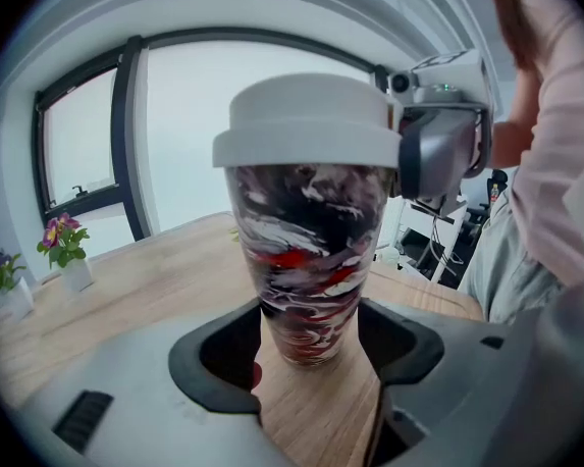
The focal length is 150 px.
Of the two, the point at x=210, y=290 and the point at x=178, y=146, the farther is the point at x=178, y=146.
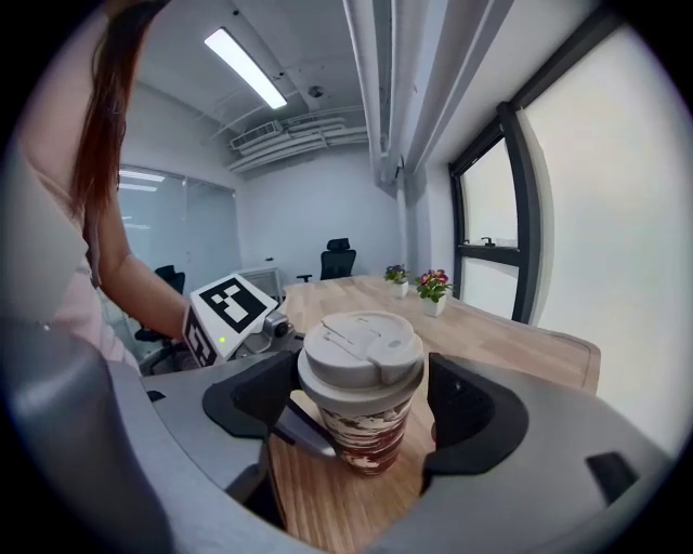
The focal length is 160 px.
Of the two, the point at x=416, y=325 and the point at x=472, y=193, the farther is the point at x=472, y=193.
